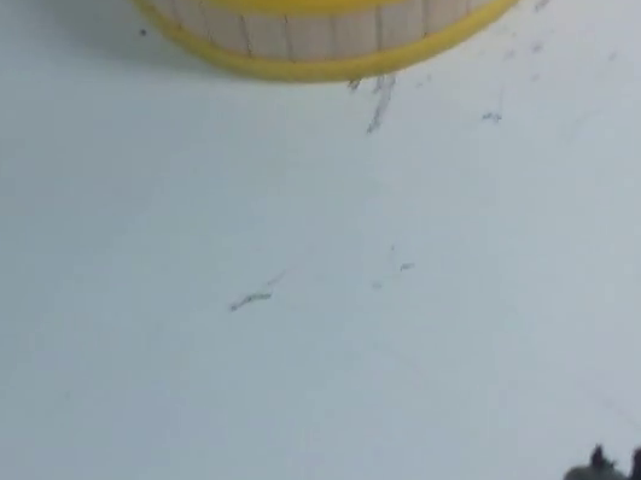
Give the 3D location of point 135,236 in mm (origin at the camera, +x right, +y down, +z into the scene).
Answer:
(-79, -1, 465)

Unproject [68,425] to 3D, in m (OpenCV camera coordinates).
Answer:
(-0.104, 0.077, 0.441)

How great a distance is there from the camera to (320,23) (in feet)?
1.43

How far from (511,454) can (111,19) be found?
0.26 metres

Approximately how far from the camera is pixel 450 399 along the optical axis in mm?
423

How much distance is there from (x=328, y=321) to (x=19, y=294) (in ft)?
0.45

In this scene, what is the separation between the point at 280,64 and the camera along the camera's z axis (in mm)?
467

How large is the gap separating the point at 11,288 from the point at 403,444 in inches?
7.13

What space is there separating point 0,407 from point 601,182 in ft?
0.85

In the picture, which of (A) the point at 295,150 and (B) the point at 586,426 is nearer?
(B) the point at 586,426

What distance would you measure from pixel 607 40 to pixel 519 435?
0.16m

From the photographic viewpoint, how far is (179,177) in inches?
18.52

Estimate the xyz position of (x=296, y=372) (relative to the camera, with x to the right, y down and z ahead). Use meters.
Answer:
(-0.009, 0.053, 0.435)

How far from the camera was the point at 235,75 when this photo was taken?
1.581ft

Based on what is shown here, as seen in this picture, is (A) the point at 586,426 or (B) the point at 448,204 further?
(B) the point at 448,204

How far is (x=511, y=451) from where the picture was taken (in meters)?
0.41

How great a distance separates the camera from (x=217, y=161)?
470mm

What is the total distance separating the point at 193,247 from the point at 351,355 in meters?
0.08

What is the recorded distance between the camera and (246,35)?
451 millimetres

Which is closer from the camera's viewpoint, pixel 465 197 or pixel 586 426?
pixel 586 426

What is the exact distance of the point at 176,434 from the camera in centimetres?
43.3
